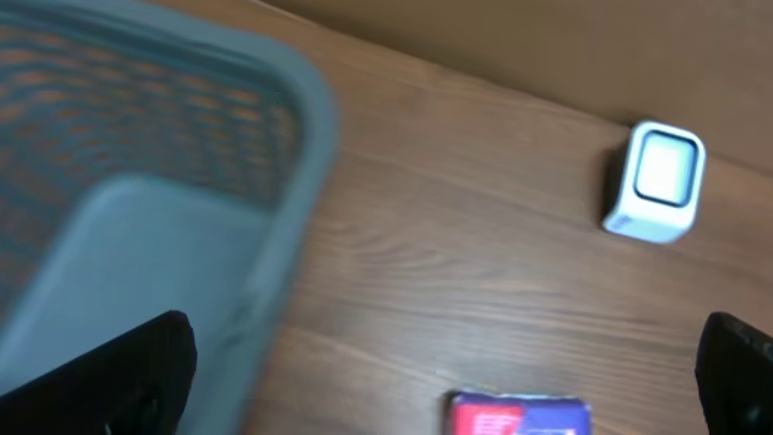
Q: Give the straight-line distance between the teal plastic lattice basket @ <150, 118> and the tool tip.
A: about 16 inches
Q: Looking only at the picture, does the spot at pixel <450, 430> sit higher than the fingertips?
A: no
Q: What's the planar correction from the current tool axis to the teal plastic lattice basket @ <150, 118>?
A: left: 10 inches and down: 3 inches
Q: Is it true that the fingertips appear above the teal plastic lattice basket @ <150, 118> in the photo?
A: no
